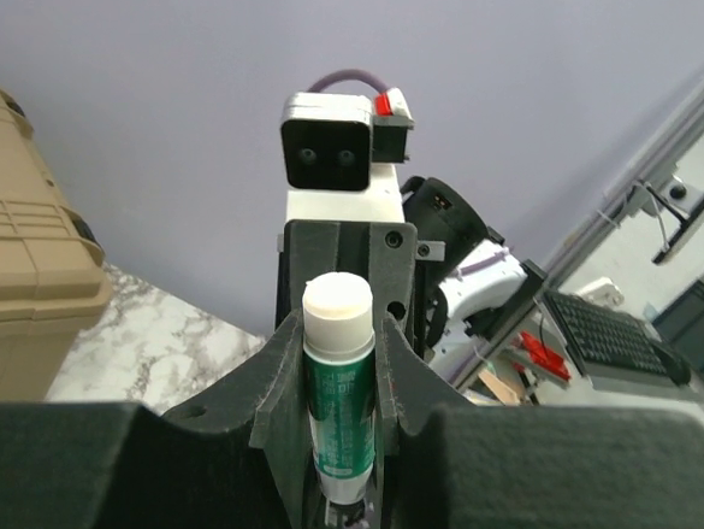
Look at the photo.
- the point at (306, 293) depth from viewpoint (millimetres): 117
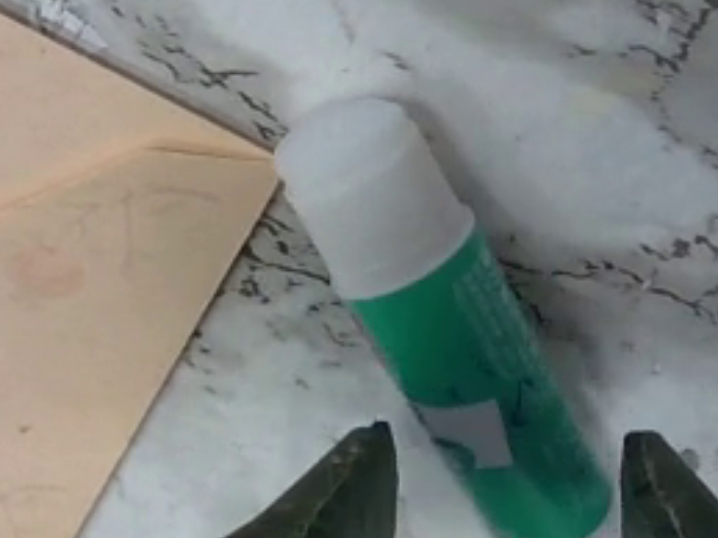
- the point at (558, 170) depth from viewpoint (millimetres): 142
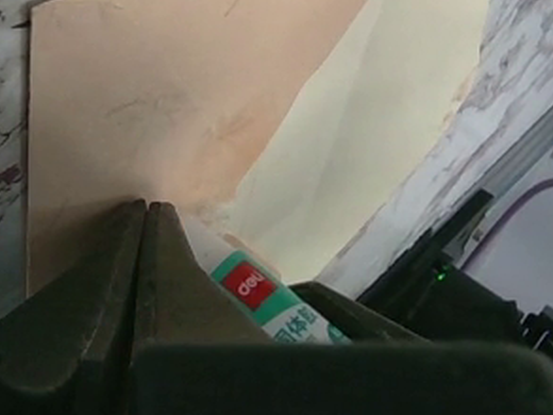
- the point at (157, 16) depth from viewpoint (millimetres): 116
